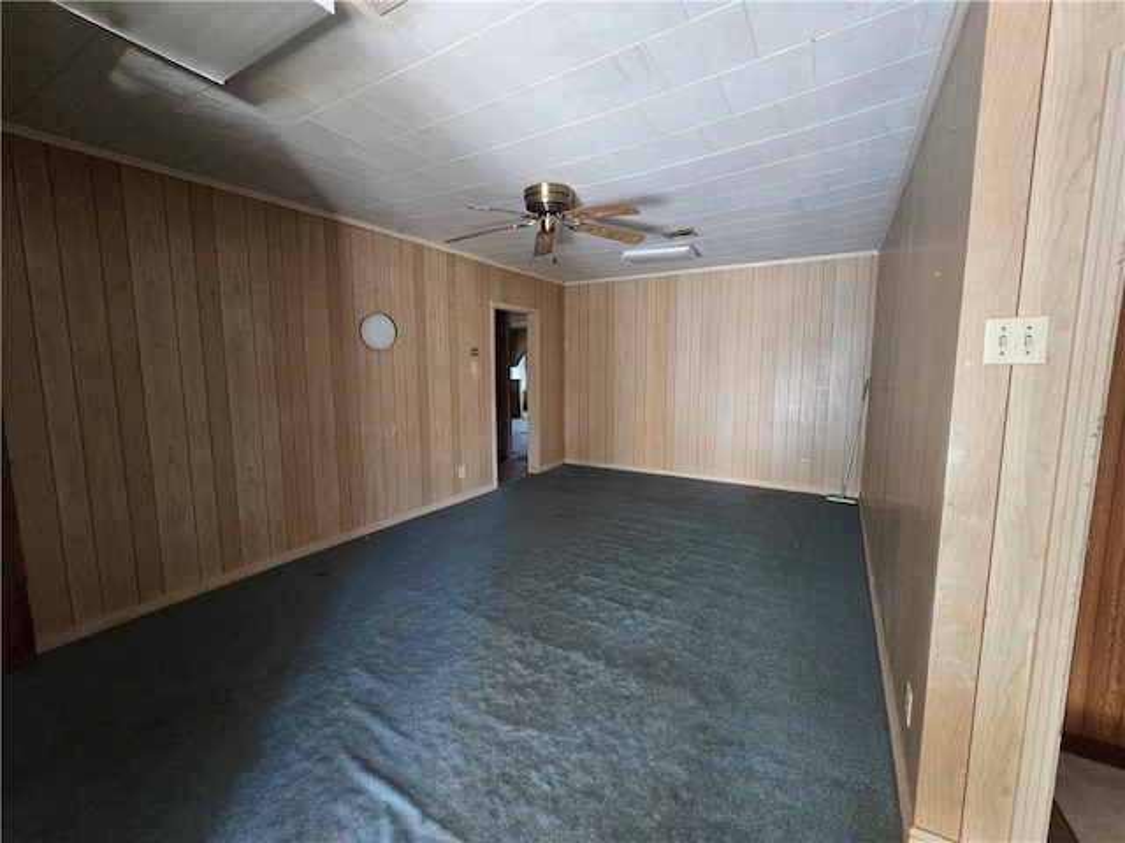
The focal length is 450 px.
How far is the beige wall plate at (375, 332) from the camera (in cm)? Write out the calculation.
Edge pixels: (358, 331), (397, 331)
Real size ≈ 29.8 cm
Size in the image = 397 - 358 = 39 px
Distance from the camera = focal length · real size / size in the image = 450 · 29.8 / 39 = 343.8 cm
